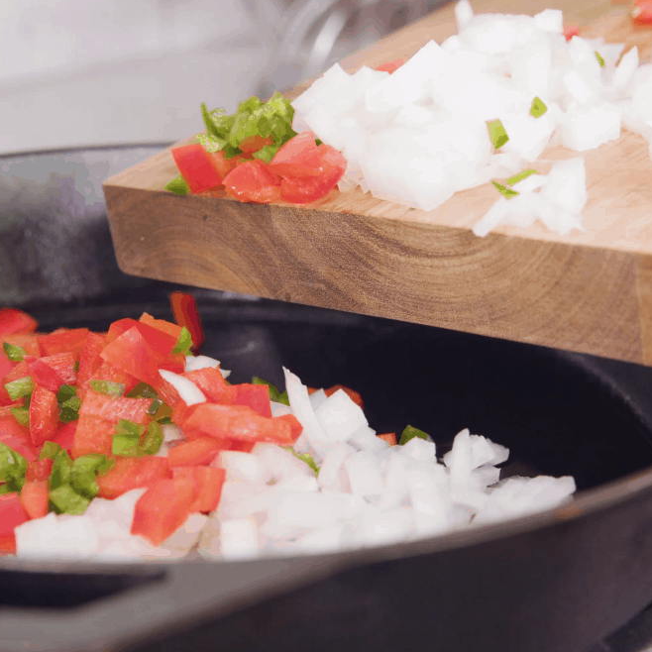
The true length of the diced red bell pepper @ (240, 424), not its pixel size, is 1 in.
Relative to the camera, the diced red bell pepper @ (240, 424) sits at a depth of 13 in.
The depth of the chopped vegetable pile @ (135, 458) is 13 in.
